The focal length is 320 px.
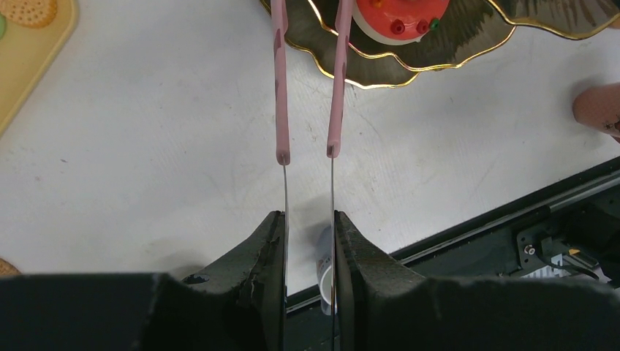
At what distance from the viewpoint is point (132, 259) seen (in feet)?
1.260

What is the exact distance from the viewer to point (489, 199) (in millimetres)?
431

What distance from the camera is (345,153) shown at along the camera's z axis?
0.381 metres

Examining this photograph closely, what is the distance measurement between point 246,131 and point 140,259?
0.206 metres

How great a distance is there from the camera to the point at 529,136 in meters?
0.409

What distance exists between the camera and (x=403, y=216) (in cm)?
42.0

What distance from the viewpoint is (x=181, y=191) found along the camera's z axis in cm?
36.6

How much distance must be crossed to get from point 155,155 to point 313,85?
0.191 meters

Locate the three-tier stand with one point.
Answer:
(453,36)

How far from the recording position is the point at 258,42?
32.8cm

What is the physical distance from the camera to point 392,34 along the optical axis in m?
0.208

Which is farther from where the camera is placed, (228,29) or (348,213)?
(348,213)

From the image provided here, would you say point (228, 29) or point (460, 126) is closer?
point (228, 29)

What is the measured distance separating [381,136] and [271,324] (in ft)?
1.039

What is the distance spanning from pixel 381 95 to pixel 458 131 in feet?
0.370

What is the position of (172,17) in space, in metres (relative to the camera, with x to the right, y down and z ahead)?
(-0.140, -0.160, 0.310)

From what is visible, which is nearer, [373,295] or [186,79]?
[373,295]

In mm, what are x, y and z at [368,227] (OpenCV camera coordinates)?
(72, 64, 417)
